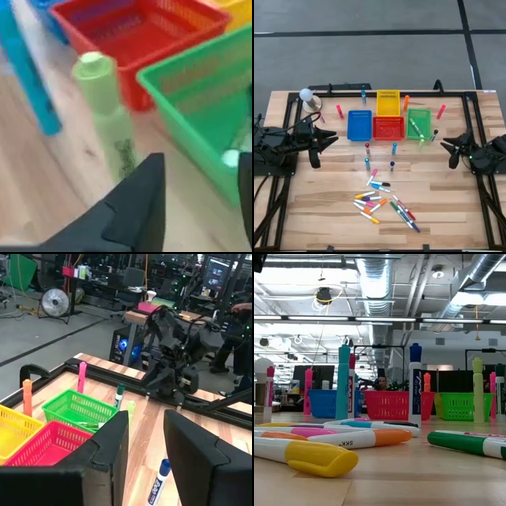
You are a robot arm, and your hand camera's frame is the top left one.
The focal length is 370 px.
From where the camera sits, does the point at [44, 28] lie nearer than the point at [123, 220]?
Answer:
No.
Quick one: depth of the point at [39, 27] in centimeters?
Answer:
~47.5 cm.
So is the point at [226, 45] further from the camera than 40 cm, would you say?
Answer:
No.
For the point at [50, 152] and the point at [223, 186], whose distance to the camera is larger?
Answer:
The point at [50, 152].
Give me the direct distance from the point at [123, 220] to the point at [44, 28]. Measure in centimeters.
Answer:
~43.7 cm.
